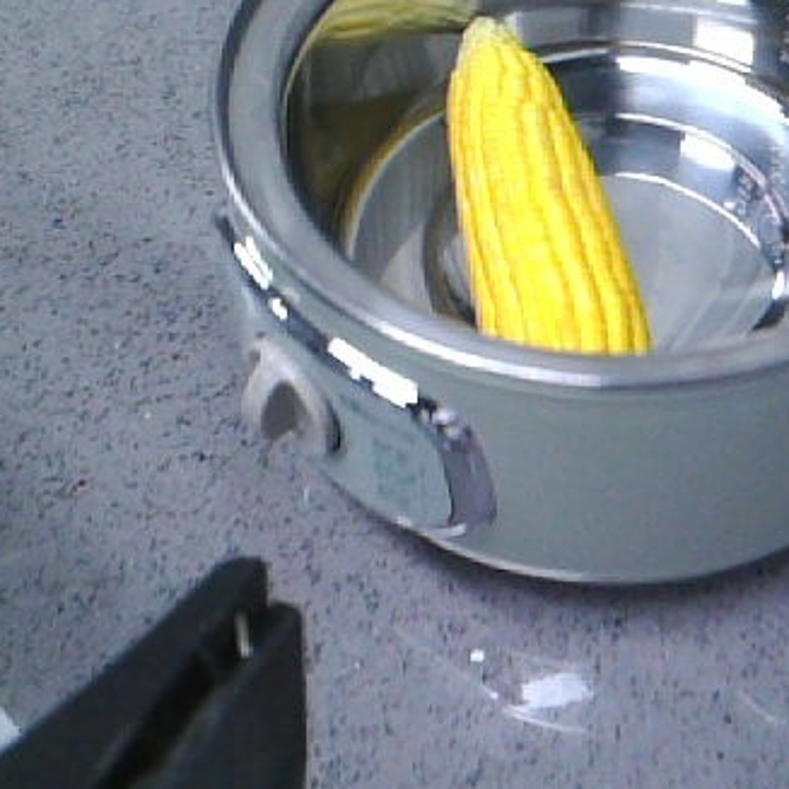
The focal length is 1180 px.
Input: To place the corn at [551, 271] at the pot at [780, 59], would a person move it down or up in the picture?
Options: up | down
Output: up
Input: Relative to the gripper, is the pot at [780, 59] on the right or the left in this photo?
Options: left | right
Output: right
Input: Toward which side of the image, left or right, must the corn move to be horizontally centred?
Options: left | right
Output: left
